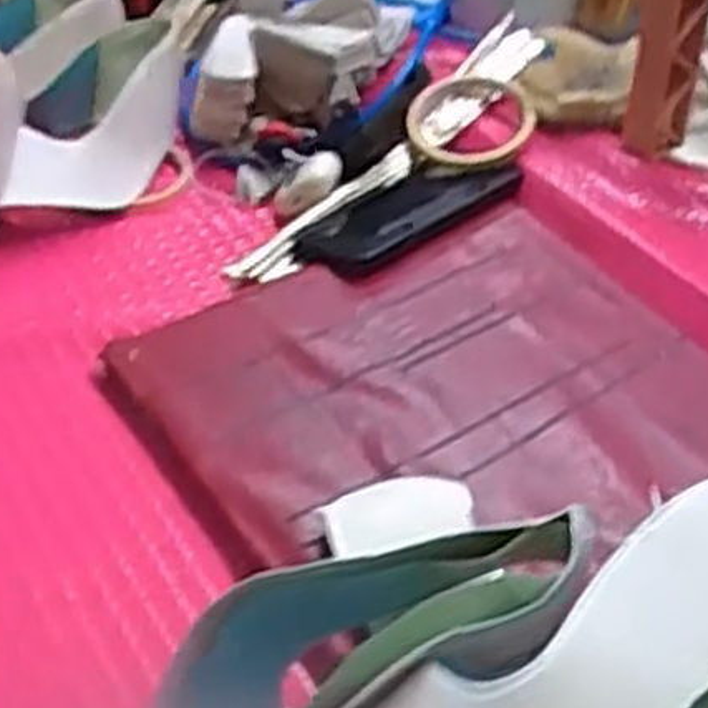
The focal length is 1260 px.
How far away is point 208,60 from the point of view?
3.211 ft

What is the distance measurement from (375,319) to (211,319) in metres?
0.11

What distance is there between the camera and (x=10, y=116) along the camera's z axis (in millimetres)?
843

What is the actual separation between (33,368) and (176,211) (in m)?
0.18

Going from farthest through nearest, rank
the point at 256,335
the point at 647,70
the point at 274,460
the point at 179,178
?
1. the point at 179,178
2. the point at 647,70
3. the point at 256,335
4. the point at 274,460

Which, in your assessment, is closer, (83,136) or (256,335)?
(256,335)

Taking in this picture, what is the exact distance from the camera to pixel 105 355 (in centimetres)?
80.6

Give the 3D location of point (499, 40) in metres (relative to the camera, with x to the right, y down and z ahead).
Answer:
(0.114, -0.246, 1.016)

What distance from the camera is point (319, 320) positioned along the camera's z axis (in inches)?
31.91

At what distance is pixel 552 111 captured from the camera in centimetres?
94.7

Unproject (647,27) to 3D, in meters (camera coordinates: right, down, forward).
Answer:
(0.195, -0.218, 0.872)

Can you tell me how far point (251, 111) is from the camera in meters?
0.99

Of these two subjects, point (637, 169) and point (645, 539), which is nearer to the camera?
point (645, 539)

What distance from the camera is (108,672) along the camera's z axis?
63.5cm

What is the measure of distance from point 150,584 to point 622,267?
0.38 meters

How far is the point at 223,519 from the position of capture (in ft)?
2.29

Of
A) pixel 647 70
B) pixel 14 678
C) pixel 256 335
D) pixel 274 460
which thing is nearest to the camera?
pixel 14 678

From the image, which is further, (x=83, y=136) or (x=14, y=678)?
(x=83, y=136)

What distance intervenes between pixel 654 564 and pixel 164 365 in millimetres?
361

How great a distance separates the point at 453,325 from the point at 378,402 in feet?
0.27

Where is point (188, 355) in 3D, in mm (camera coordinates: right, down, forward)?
(-104, 1, 786)

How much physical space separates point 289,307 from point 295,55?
23.0 centimetres

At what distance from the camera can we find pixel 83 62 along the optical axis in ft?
3.31
